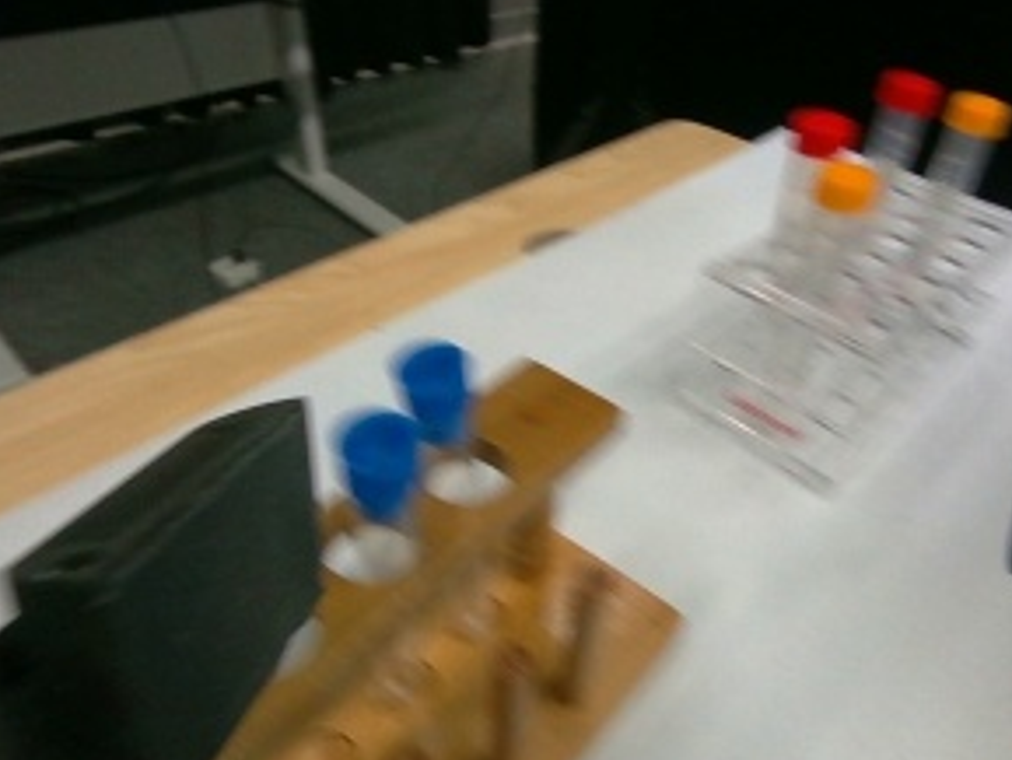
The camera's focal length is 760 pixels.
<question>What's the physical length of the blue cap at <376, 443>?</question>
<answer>That's around 2 centimetres.</answer>
